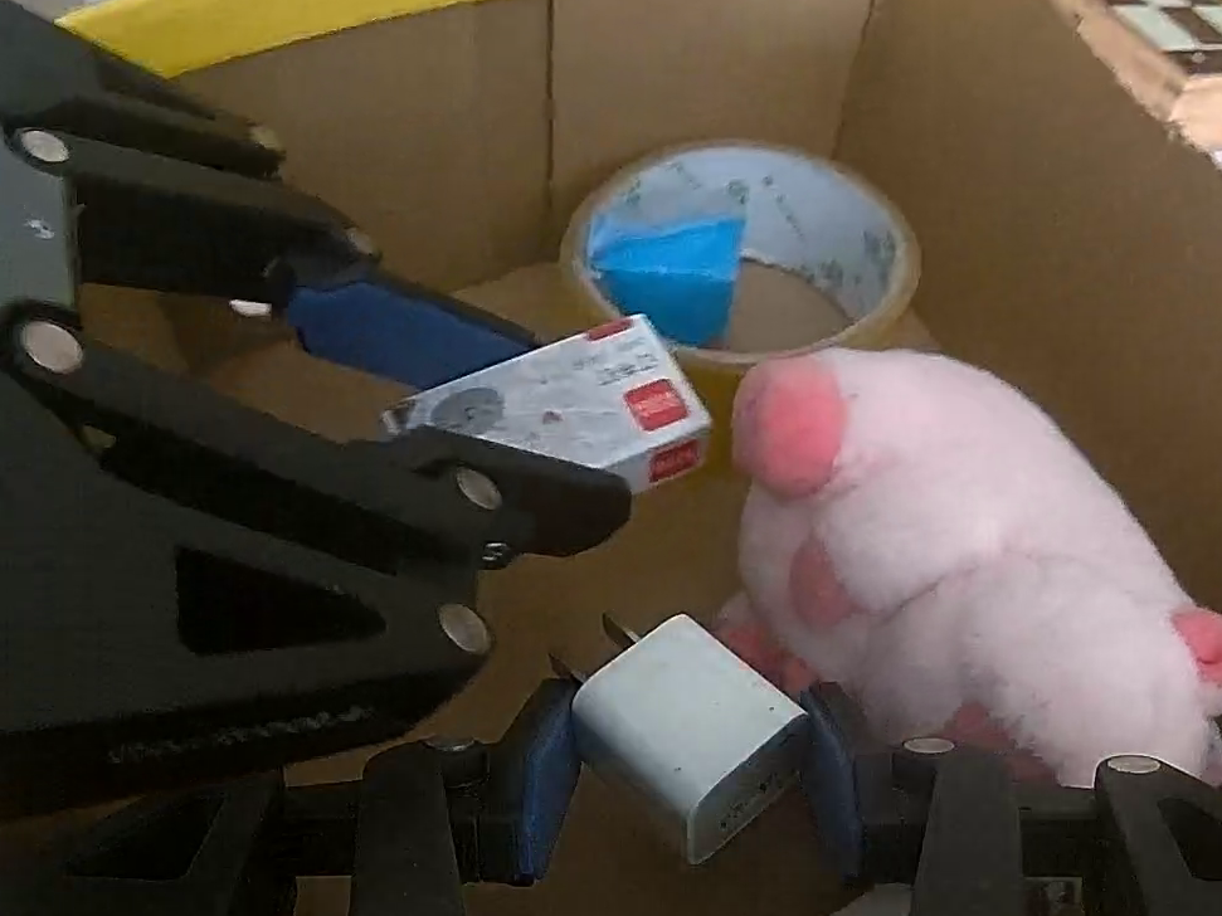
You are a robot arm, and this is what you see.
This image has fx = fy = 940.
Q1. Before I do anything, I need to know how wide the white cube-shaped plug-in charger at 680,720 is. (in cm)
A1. 3.1

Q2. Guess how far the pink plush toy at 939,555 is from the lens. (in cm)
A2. 14.3

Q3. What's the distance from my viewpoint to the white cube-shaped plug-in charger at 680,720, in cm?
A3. 12.6

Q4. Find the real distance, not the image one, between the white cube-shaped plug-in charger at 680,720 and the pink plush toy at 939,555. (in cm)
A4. 4.8

